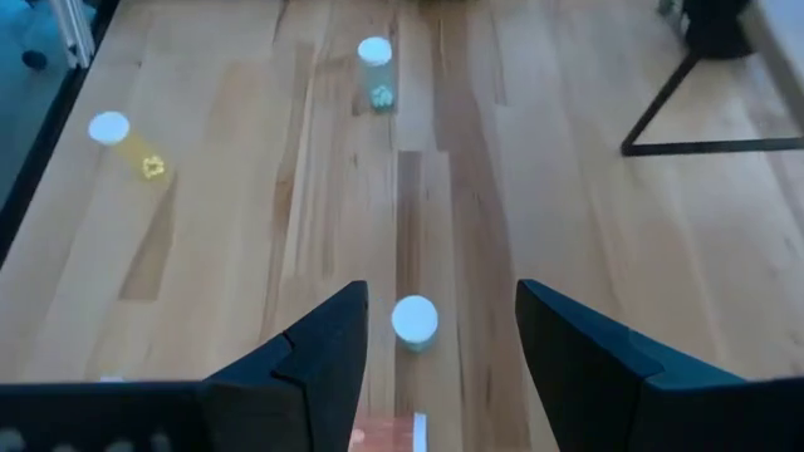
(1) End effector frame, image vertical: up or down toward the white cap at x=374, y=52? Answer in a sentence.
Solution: Move up in the image.
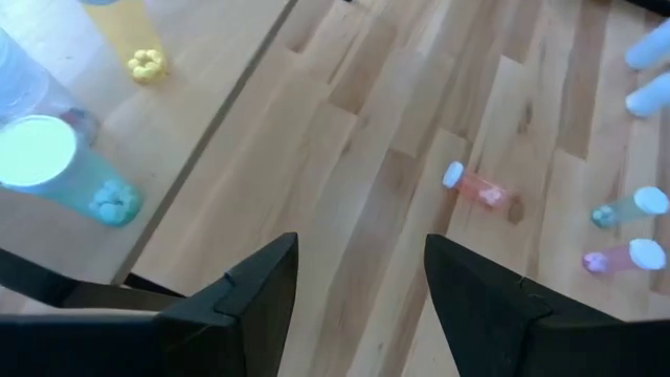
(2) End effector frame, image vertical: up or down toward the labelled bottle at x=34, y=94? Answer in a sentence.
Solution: Move up in the image.
